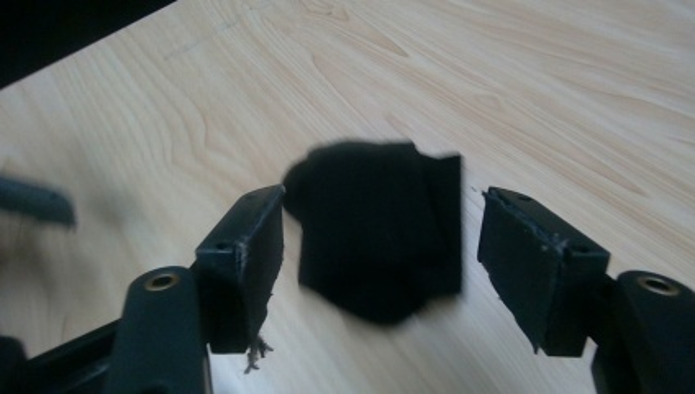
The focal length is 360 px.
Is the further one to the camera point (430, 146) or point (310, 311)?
point (430, 146)

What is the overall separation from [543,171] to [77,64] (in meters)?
0.392

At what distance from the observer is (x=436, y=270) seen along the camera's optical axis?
0.563ft

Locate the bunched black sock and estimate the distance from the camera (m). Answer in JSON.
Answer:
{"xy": [377, 225], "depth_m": 0.173}

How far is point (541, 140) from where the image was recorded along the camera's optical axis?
0.723ft

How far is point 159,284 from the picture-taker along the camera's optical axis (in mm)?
68

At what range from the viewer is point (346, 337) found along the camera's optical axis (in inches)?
6.86

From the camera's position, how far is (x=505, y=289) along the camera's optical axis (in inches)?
3.51

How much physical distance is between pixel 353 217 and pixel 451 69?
15.3 cm

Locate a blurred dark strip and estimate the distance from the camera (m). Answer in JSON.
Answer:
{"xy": [31, 201], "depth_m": 0.176}

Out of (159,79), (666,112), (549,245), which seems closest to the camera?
(549,245)

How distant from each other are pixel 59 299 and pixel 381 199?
192mm

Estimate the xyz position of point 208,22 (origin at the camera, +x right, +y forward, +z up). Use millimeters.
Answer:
(-129, 332, 164)

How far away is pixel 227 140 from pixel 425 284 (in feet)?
0.551

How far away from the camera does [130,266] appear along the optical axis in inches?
8.20

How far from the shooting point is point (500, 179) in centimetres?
20.9

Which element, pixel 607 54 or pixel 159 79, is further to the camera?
pixel 159 79

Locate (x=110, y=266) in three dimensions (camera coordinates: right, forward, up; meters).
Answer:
(-0.140, 0.210, -0.042)

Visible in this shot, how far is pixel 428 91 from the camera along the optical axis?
0.830 ft
